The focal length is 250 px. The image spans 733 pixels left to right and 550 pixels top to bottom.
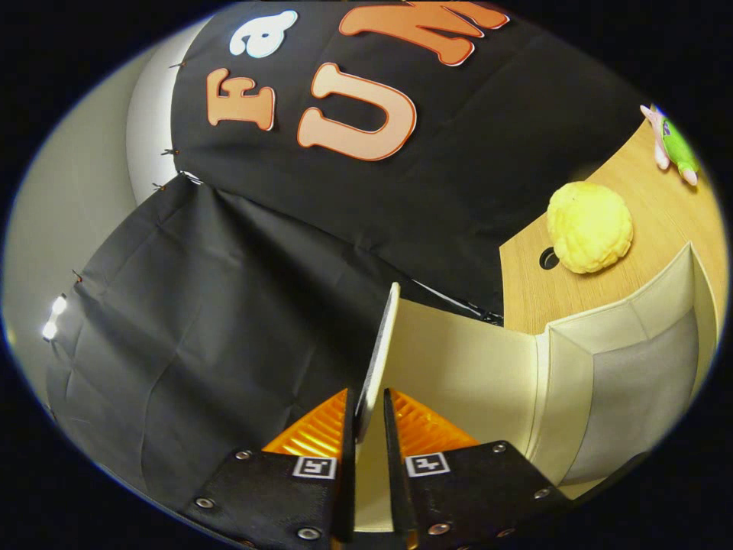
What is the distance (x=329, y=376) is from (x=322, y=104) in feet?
2.85

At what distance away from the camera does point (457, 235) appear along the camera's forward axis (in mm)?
751

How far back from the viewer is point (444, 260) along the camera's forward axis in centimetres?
81.6

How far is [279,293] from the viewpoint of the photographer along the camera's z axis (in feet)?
2.42

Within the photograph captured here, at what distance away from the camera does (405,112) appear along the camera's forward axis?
18.73 inches

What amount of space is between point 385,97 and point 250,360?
0.87 metres

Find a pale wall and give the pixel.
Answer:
(69, 198)

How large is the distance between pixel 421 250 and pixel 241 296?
0.60m

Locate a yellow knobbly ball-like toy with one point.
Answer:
(589,226)

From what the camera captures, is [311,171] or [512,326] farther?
[311,171]

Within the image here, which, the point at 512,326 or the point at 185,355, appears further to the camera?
the point at 185,355

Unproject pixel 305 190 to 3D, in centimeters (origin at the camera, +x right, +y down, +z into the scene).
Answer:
(-21.6, -34.3, 82.1)

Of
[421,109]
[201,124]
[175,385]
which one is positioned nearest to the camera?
[421,109]

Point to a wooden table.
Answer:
[663,206]

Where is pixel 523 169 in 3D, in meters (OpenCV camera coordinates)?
(0.385, -0.302, 0.477)

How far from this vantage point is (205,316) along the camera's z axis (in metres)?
0.66

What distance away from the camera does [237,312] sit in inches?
26.71

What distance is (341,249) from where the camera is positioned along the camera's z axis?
2.789 ft

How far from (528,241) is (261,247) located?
0.82m

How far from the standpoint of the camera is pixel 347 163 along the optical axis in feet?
2.21
